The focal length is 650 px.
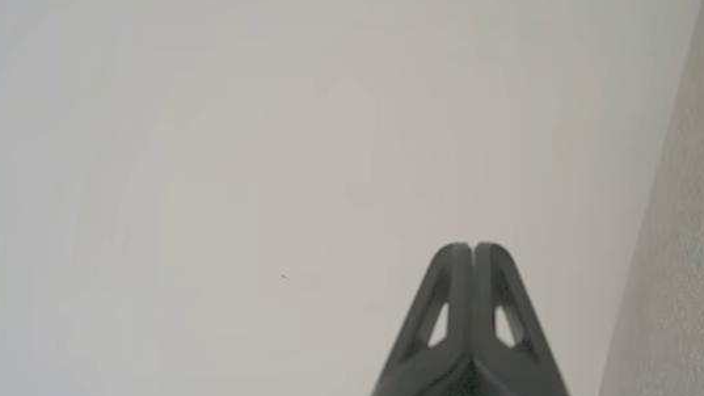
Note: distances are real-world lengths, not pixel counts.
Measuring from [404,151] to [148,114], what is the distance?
22.0 centimetres

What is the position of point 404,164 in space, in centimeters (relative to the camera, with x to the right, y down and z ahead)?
(4.8, -3.0, 58.4)

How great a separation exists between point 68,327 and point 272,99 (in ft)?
1.086

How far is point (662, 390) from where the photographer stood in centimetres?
34.3

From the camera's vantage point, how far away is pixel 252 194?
2.022 feet

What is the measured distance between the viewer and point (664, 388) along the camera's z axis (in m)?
0.342

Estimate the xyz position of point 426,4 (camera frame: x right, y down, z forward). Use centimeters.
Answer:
(6.1, -15.8, 51.7)

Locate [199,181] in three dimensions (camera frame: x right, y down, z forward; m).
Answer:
(-0.133, -0.016, 0.614)

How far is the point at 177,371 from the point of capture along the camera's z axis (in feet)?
2.408

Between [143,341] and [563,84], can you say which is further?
[143,341]

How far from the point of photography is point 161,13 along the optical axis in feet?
1.779

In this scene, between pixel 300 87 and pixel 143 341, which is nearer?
pixel 300 87

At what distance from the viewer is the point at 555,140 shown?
1.855 feet

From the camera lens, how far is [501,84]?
543mm

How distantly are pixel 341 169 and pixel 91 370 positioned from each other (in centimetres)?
36.0

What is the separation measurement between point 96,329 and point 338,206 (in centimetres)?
28.8

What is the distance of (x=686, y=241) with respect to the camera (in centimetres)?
31.0

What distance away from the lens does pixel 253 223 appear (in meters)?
0.632

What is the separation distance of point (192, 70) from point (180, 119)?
47 millimetres

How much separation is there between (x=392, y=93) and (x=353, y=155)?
6.9 cm
